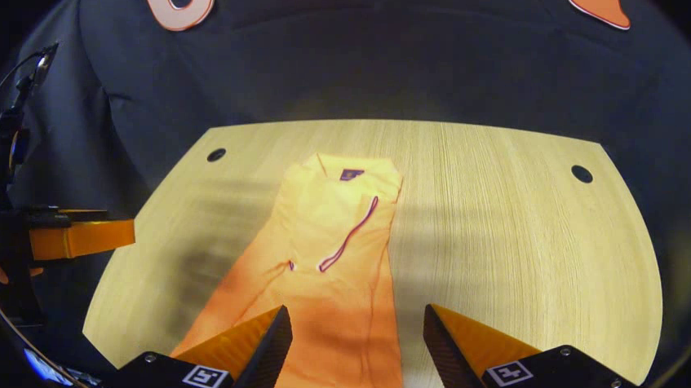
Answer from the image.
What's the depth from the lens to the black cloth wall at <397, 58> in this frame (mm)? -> 438 mm
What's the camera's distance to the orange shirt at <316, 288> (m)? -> 0.307 m
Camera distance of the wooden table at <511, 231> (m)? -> 0.327 m
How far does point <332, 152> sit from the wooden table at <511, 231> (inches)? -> 14.9 in
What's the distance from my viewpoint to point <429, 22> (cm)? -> 34.8 cm
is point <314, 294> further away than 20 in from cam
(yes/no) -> no
